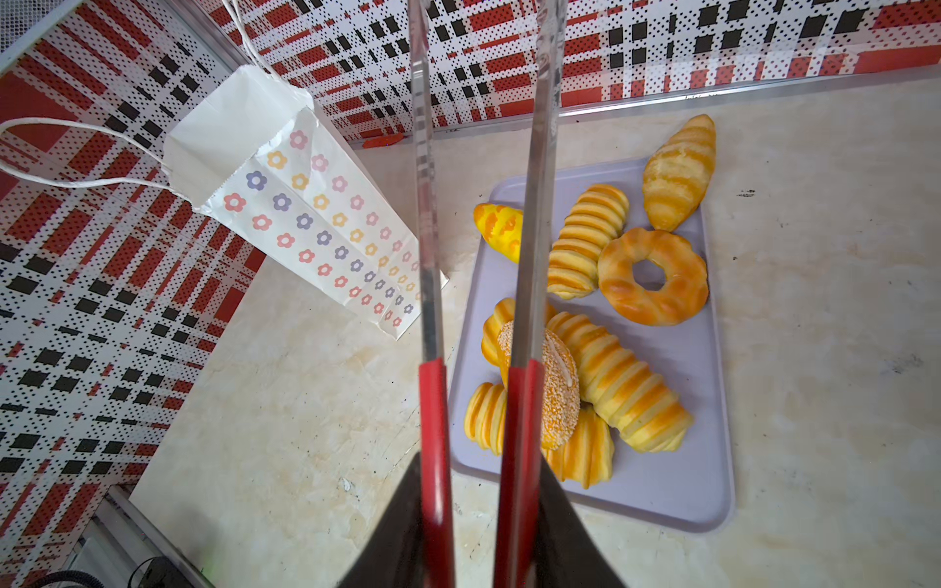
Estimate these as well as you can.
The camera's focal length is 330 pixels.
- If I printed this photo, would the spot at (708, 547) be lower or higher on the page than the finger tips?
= Lower
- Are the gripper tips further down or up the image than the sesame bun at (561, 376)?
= Down
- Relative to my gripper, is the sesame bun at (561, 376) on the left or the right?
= right
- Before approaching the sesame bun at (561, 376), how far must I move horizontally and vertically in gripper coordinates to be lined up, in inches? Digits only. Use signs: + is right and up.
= 2.9, -3.9
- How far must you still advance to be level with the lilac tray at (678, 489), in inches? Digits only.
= 4.4
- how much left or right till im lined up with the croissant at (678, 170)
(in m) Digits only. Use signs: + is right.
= 0.219
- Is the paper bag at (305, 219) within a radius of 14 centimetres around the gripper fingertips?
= Nope
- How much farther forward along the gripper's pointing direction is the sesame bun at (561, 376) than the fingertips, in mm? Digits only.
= 152
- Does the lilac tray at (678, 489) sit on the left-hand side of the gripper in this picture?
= Nope
